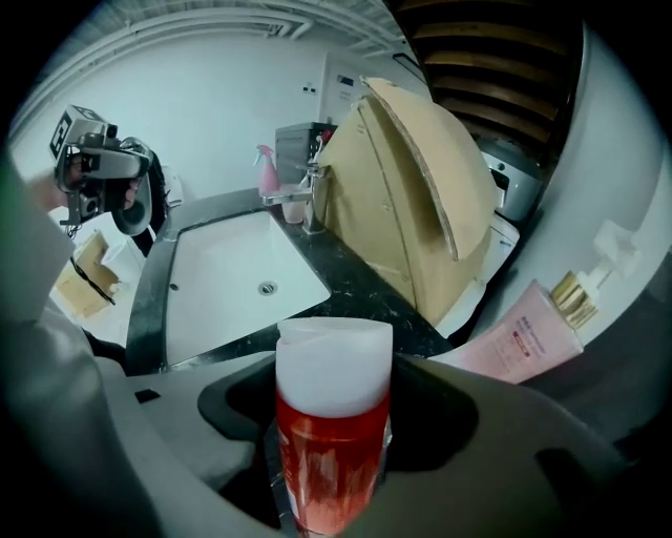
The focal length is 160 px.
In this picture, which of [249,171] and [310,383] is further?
[249,171]

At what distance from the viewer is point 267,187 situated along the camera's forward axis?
53.6 centimetres

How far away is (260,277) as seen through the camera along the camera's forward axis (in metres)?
0.469

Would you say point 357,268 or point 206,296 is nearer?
point 357,268

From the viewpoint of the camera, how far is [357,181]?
0.262 metres

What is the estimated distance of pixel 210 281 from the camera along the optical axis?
41.3cm

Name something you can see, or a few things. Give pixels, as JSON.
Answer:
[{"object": "white-capped red bottle", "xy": [334, 420]}]

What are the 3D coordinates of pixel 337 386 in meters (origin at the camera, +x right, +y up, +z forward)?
(0.000, -0.052, 0.062)

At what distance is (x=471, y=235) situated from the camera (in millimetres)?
184

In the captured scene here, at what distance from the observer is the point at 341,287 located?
29.5 cm

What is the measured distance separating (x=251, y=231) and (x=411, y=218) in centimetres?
51.1

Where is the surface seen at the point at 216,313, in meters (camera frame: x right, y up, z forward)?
(-0.330, -0.114, 0.360)

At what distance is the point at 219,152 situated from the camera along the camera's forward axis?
1.281m

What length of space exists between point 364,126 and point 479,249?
42.4cm

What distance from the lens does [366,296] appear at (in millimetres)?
287

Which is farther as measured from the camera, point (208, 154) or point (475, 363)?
point (208, 154)

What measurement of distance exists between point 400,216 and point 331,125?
654 mm

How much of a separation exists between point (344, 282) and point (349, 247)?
117 millimetres
